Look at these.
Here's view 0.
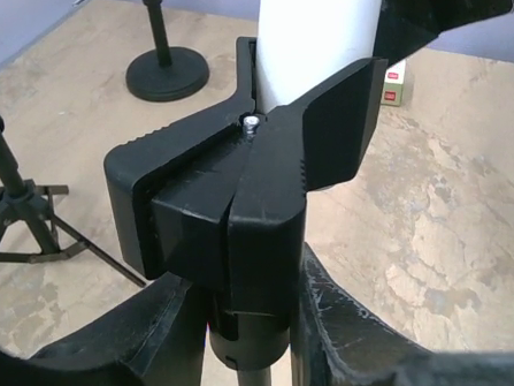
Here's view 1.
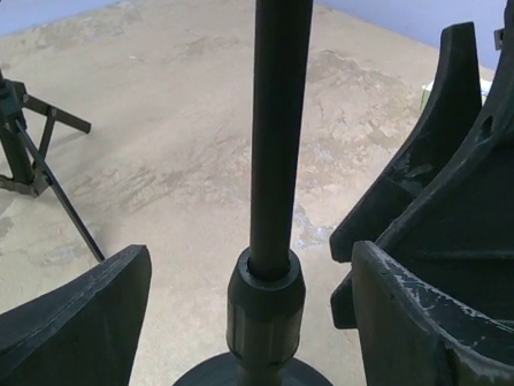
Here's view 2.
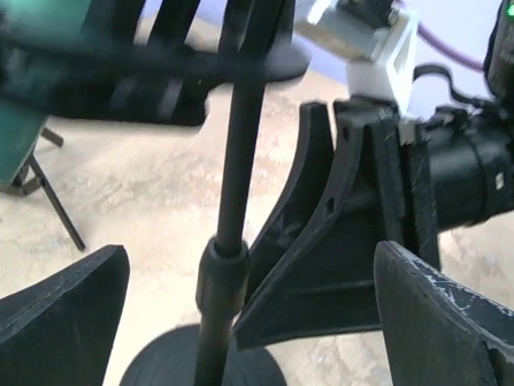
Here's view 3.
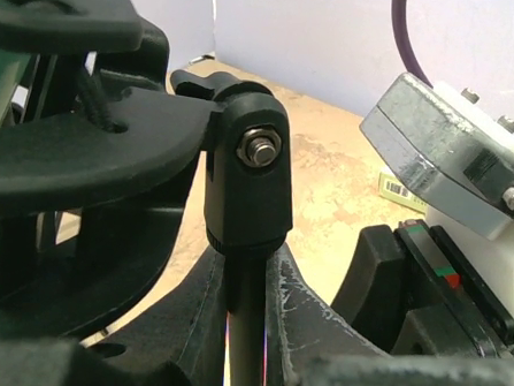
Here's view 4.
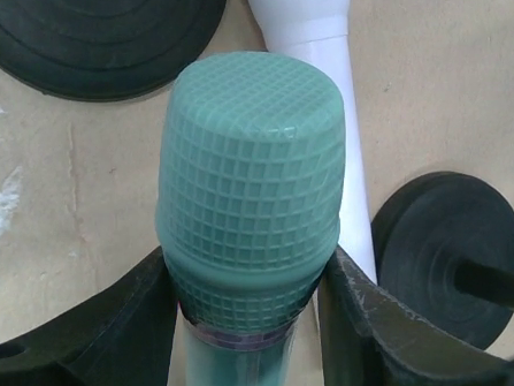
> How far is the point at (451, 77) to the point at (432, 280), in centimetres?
11.2 centimeters
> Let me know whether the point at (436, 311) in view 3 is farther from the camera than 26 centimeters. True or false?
false
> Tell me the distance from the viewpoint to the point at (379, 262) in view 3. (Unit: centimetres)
17.1 centimeters
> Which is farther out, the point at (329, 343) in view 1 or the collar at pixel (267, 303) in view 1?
the point at (329, 343) in view 1
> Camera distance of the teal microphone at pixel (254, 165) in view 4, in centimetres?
9.6 centimeters
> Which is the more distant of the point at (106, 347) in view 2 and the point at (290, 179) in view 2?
the point at (290, 179) in view 2
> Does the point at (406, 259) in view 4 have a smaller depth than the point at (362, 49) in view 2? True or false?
false
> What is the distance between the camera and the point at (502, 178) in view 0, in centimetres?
51.0 centimeters
